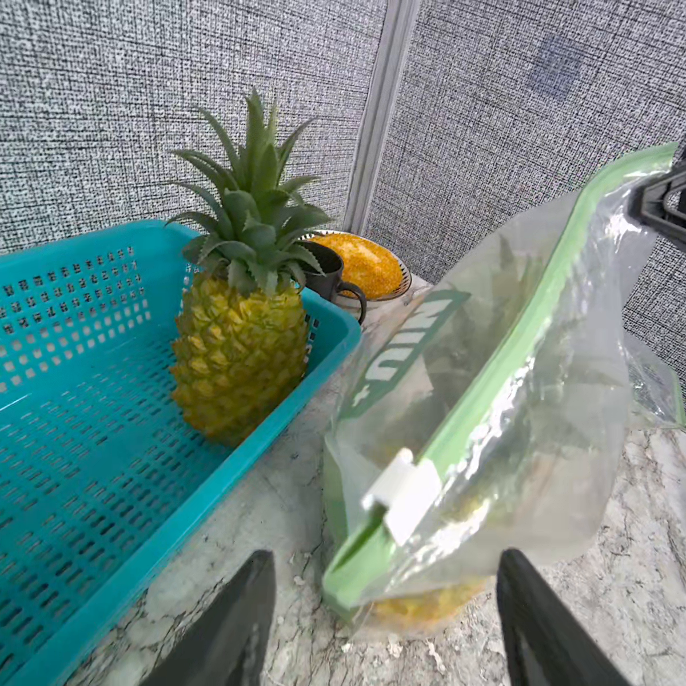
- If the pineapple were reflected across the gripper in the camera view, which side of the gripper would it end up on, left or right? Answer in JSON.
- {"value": "right"}
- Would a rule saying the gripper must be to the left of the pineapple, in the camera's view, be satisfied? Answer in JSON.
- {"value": "no"}
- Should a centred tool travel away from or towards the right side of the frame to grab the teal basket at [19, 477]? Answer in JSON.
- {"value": "away from"}
